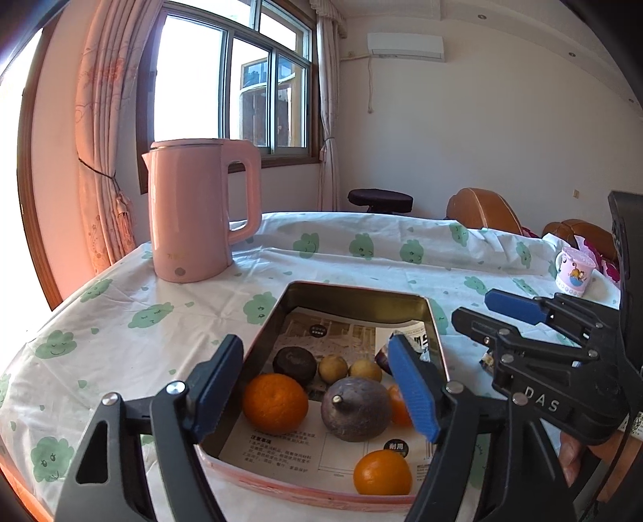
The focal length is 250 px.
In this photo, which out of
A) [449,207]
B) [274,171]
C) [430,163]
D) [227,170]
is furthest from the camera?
[430,163]

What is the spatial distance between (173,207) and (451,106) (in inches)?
102.16

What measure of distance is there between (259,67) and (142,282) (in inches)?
71.25

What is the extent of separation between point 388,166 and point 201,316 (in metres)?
2.457

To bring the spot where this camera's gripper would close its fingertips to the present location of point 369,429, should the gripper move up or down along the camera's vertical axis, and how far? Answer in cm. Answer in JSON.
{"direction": "down", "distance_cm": 6.1}

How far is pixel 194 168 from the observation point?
0.939 ft

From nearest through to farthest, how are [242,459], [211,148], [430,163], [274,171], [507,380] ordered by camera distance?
[507,380] → [242,459] → [211,148] → [274,171] → [430,163]

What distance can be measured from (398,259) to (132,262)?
18.45 inches

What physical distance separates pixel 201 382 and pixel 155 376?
6.21 inches

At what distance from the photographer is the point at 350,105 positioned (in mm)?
2098

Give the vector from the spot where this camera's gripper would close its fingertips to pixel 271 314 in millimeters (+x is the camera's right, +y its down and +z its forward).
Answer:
(-37, 0, 78)

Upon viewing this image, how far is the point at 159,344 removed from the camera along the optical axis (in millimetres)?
220

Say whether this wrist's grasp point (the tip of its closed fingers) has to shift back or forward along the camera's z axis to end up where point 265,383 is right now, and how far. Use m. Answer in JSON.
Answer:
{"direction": "forward", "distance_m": 0.022}

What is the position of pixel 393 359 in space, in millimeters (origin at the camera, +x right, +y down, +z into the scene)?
(39, 41, 110)

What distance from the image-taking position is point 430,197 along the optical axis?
2209 mm

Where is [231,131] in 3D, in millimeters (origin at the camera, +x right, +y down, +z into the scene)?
(-518, -892, 1279)

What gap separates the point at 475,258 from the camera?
1.295ft

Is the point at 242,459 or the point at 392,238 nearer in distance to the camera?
the point at 242,459

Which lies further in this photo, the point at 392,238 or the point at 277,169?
the point at 277,169

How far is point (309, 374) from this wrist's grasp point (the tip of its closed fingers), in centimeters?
6.9

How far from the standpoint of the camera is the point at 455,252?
1.322 feet

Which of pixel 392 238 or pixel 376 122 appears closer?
pixel 392 238

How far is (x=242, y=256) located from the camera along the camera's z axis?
1.371ft

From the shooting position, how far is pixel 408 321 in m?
0.252

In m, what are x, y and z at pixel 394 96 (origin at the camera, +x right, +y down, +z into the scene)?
(0.797, -1.786, 1.890)

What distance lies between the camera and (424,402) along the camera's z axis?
0.072m

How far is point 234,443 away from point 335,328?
157 millimetres
